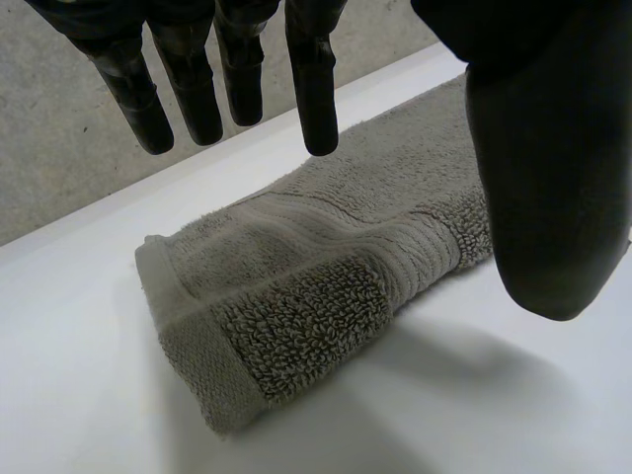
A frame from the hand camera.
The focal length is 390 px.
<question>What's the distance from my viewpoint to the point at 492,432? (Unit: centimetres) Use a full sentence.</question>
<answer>In camera coordinates, the point at 492,432 has a depth of 9.8 centimetres.</answer>
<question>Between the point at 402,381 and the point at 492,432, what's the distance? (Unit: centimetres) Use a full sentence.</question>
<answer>The segment joining the point at 402,381 and the point at 492,432 has a length of 2.8 centimetres.</answer>
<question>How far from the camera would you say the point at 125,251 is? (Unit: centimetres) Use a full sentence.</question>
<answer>Measured from the camera, the point at 125,251 is 32.0 centimetres away.</answer>
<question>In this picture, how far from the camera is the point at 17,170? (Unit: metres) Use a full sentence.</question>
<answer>In this image, the depth of the point at 17,170 is roughly 0.543 metres.</answer>
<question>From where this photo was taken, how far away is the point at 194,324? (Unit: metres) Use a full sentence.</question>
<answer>Looking through the camera, the point at 194,324 is about 0.122 metres away.</answer>
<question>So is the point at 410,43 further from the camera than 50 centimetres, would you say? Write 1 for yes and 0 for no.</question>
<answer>1</answer>
